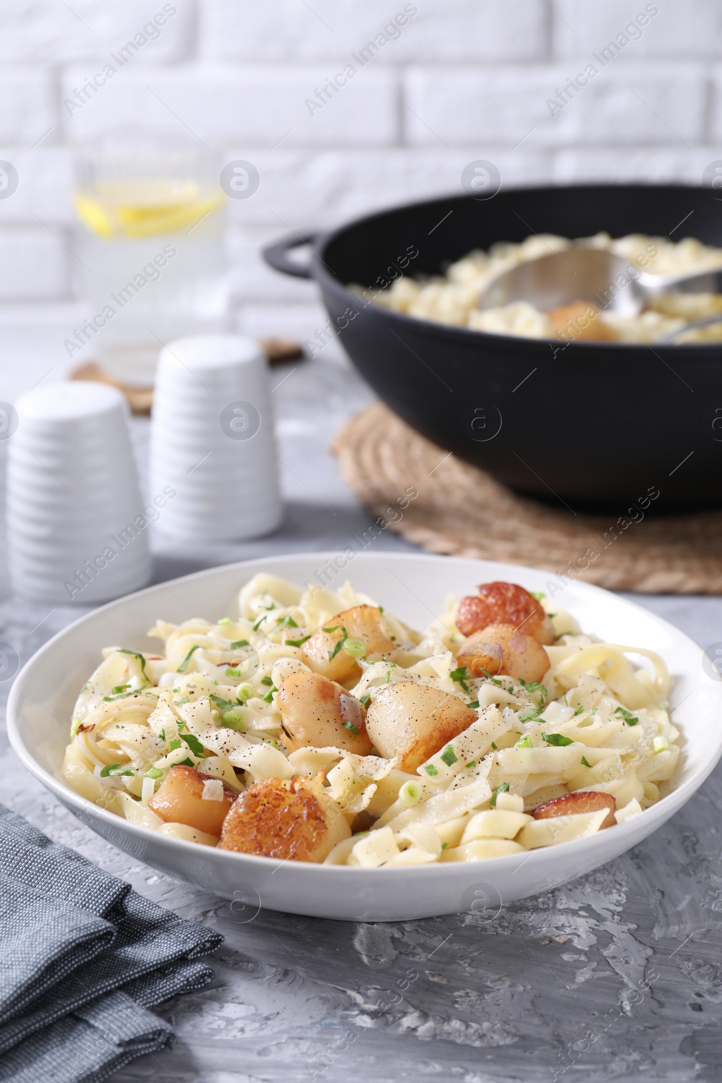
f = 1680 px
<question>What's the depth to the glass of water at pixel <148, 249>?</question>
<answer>About 33.6 in</answer>
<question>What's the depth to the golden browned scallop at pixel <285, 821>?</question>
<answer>About 17.8 in</answer>
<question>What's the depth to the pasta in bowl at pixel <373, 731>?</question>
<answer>About 19.4 in</answer>
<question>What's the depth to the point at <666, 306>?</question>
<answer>About 29.9 in</answer>
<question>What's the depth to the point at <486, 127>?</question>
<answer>About 40.3 in</answer>
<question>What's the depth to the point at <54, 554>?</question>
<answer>About 26.1 in</answer>
